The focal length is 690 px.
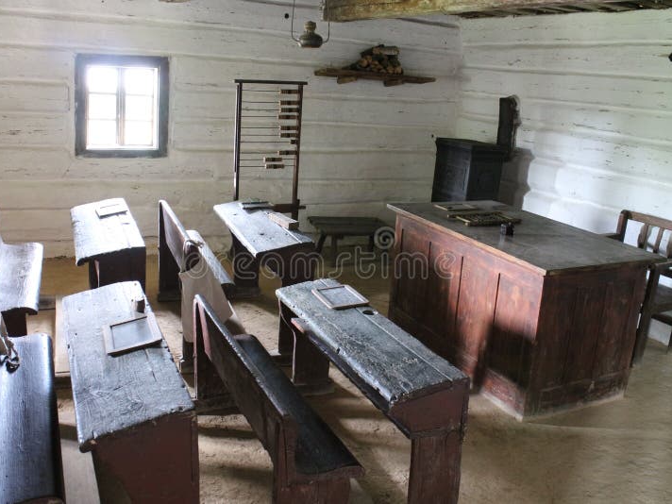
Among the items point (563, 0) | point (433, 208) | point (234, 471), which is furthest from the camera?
point (433, 208)

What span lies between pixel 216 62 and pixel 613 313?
180 inches

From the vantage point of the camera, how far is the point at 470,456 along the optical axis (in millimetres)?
3945

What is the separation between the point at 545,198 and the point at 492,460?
380cm

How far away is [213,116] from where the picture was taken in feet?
23.3

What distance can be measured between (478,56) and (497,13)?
65 cm

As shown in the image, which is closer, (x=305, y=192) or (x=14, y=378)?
(x=14, y=378)

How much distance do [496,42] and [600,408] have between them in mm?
4464

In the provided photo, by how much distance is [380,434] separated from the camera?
4102 millimetres

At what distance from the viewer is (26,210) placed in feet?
21.9

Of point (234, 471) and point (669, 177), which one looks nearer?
point (234, 471)

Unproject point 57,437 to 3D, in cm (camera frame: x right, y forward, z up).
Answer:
(-118, 289, -79)

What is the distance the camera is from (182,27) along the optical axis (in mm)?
6745

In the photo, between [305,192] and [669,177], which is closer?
[669,177]

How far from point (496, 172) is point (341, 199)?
5.93 ft

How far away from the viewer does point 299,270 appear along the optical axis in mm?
4856

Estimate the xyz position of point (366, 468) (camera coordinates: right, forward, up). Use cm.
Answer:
(17, 377, -119)

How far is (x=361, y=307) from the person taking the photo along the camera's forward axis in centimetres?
408

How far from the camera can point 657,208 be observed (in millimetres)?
5792

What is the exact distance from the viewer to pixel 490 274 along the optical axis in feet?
14.9

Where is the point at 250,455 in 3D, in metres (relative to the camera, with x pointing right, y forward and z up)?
(-0.47, 3.78, -1.12)

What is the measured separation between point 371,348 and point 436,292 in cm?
168

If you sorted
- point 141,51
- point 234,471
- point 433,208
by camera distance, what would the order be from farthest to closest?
point 141,51, point 433,208, point 234,471
